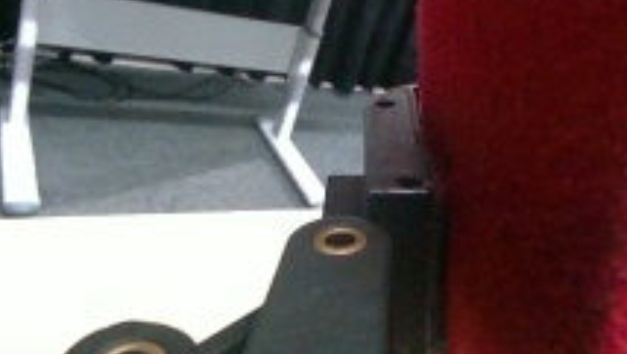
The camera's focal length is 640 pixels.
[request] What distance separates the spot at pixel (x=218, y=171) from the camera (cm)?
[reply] The depth is 176 cm.
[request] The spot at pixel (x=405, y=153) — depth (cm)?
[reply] Its depth is about 9 cm.
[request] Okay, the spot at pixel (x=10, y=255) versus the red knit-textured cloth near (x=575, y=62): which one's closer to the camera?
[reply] That would be the red knit-textured cloth near (x=575, y=62).
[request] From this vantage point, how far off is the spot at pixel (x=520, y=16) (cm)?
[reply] About 6 cm from the camera.
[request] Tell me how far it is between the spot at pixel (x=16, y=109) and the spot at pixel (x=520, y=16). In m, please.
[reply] About 1.72 m.
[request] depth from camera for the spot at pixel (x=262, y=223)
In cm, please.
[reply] I'd estimate 55 cm.
